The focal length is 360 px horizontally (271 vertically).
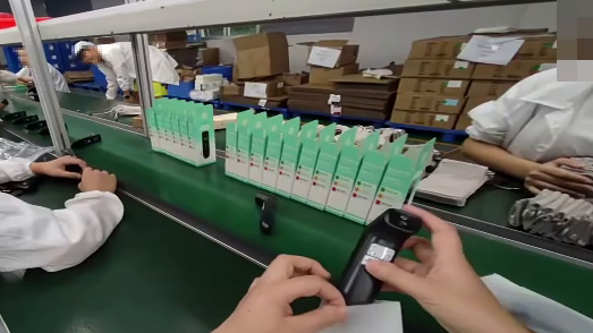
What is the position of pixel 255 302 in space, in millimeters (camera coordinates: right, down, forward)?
(-36, 163, 326)

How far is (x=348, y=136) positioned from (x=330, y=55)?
3495mm

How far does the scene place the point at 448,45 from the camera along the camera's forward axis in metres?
3.329

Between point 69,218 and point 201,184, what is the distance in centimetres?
52.7

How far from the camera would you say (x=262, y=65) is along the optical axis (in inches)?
183.06

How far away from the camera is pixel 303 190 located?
803 millimetres

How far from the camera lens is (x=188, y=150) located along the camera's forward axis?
0.971m

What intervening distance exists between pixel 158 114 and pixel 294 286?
849mm

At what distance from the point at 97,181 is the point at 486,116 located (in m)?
0.996

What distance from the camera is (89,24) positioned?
2.109 feet

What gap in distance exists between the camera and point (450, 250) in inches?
15.33

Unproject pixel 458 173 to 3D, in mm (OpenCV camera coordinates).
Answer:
(335, 24, 966)

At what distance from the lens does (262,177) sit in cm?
86.1

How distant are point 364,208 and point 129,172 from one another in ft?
2.323

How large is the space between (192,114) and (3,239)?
626 mm

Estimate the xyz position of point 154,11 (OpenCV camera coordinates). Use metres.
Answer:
(-0.213, -0.324, 0.530)

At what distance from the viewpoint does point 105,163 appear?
3.532 feet

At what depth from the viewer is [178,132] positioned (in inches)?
38.51
